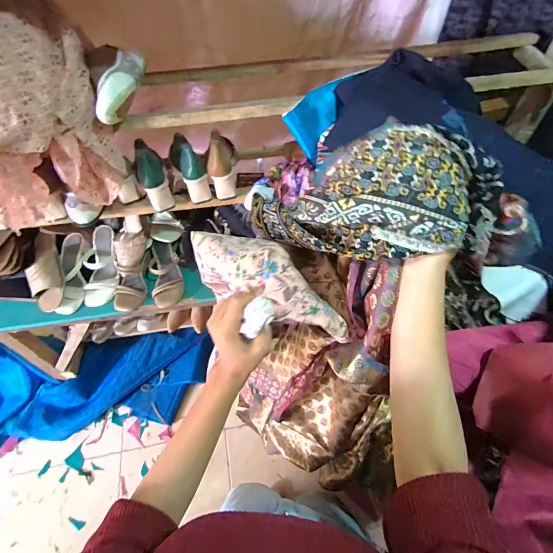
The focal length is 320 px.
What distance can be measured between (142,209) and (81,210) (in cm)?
14.2

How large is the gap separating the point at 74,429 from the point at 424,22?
1807 mm

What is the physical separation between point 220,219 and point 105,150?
0.39 metres

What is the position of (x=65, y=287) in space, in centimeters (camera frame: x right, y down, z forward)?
(-57.4, 3.0, 88.1)

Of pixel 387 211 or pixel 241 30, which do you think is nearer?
pixel 387 211

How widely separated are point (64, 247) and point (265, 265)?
787 mm

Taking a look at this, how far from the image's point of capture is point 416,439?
330 mm

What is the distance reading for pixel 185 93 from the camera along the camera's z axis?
3.184 feet

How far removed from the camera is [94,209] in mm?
739

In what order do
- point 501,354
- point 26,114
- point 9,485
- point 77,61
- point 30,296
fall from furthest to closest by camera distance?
point 9,485, point 30,296, point 77,61, point 26,114, point 501,354

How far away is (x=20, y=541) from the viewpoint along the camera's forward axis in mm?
1077

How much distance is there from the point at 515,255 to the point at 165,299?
79.2 cm

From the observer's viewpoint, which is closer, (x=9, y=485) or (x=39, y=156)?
(x=39, y=156)

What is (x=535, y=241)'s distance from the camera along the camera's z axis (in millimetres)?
375

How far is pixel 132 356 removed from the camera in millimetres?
1320

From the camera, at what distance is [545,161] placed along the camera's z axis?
1.617 ft

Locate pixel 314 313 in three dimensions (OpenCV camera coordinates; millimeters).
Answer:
(43, 42, 367)

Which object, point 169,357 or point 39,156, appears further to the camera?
point 169,357

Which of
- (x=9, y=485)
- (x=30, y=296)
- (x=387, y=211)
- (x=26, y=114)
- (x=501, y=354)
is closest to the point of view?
(x=387, y=211)

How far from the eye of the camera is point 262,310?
0.35 meters

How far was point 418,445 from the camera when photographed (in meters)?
0.33

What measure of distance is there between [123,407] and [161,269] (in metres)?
0.71

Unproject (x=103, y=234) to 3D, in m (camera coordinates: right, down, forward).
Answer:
(-0.489, -0.119, 0.915)
